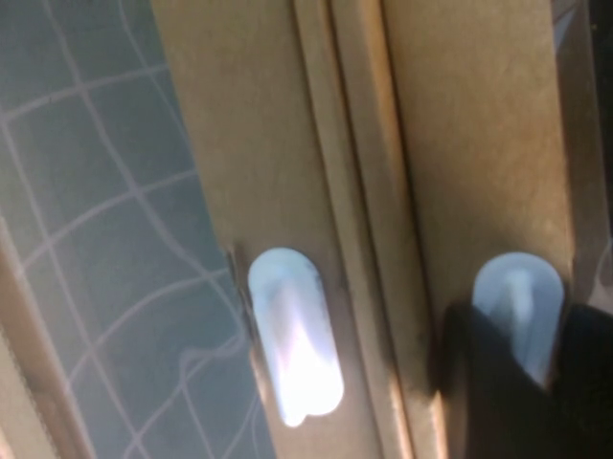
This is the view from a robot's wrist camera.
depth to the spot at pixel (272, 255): 11.7cm.
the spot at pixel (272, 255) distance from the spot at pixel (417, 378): 3.8cm.
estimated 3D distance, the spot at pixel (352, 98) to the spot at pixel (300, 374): 5.8cm.
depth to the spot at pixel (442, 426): 12.1cm.
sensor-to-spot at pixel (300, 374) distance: 12.2cm.
